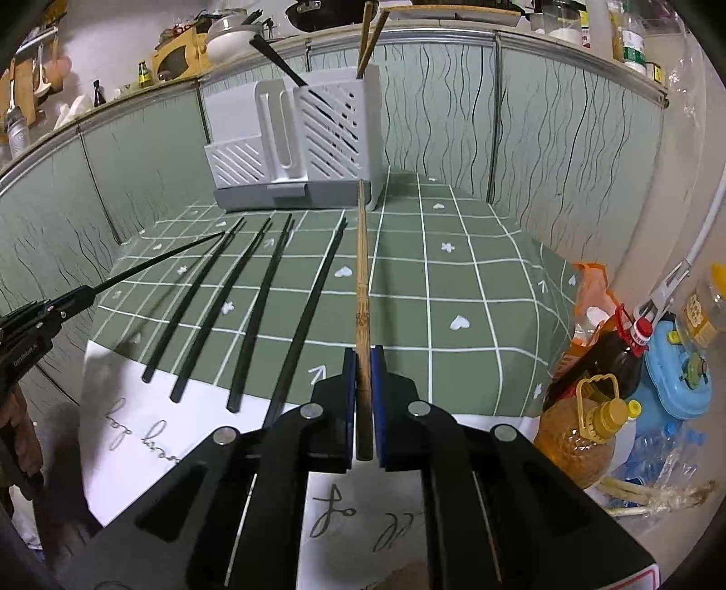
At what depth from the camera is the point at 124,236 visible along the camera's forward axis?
0.59 meters

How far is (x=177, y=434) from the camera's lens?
140 mm

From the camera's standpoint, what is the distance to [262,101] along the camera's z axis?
267 millimetres

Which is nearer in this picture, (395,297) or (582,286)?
(395,297)

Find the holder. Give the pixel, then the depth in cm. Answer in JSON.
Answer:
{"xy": [295, 150], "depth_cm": 30.6}

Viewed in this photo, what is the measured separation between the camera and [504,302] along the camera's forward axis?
209 mm

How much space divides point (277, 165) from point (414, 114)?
0.39 meters

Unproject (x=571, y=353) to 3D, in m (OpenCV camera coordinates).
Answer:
(0.387, 0.116, 0.394)

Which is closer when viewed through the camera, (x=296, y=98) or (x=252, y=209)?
(x=296, y=98)

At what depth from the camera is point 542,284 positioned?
0.23m

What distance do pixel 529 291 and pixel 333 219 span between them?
22.8cm

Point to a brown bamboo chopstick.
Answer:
(361, 272)

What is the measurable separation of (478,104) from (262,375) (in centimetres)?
62.7

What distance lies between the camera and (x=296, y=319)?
8.39 inches

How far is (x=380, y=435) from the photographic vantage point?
7.3cm

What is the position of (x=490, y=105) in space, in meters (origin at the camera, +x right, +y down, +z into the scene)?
(0.277, -0.392, 0.451)

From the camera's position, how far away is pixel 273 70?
55.2 cm

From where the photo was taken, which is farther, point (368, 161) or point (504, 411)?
point (368, 161)

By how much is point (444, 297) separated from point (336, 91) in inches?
9.31
